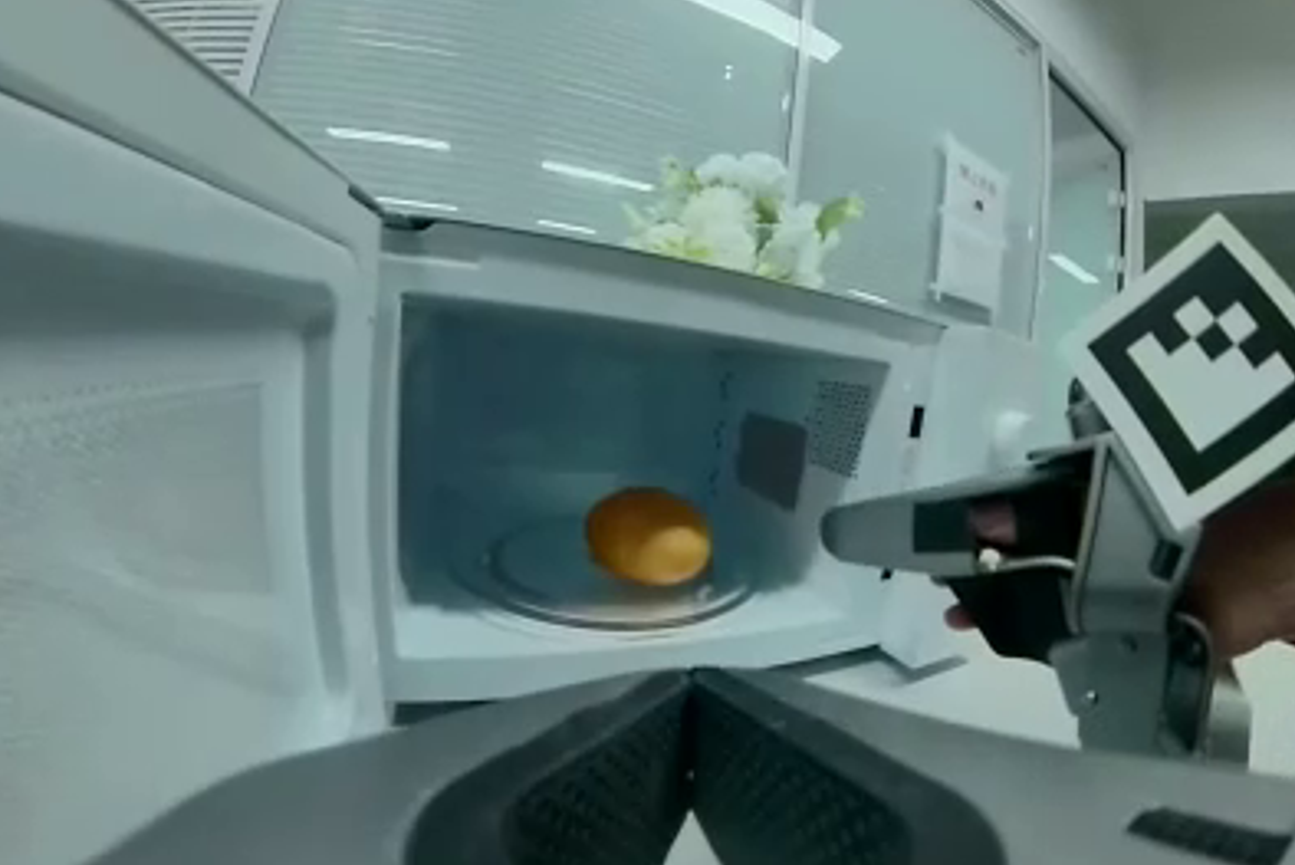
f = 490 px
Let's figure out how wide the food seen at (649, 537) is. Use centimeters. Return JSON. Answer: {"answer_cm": 8.1}
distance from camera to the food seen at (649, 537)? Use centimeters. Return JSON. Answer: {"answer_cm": 30.8}
